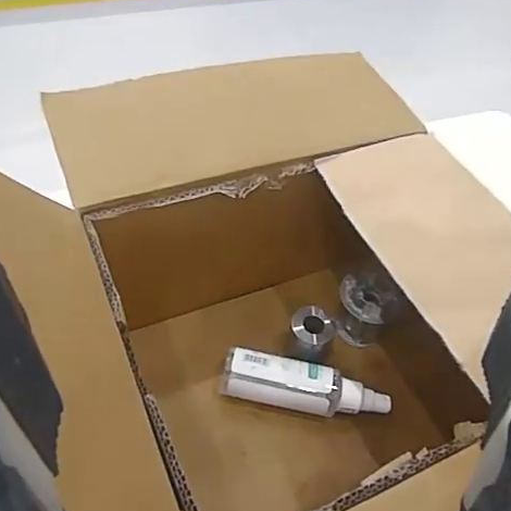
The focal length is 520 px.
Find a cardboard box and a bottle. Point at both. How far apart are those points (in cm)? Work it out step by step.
Cardboard box: pixel (227, 195), depth ≈ 39.8 cm
Bottle: pixel (306, 386), depth ≈ 41.3 cm
Offset across the image ≈ 16.3 cm
Depth offset = 41.3 - 39.8 = 1.5 cm
Total distance = sqrt(offset across the image^2 + depth offset^2) = sqrt(16.3^2 + 1.5^2) = 16.4 cm
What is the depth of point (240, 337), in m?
0.477
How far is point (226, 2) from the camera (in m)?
2.280
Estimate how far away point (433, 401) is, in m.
0.433
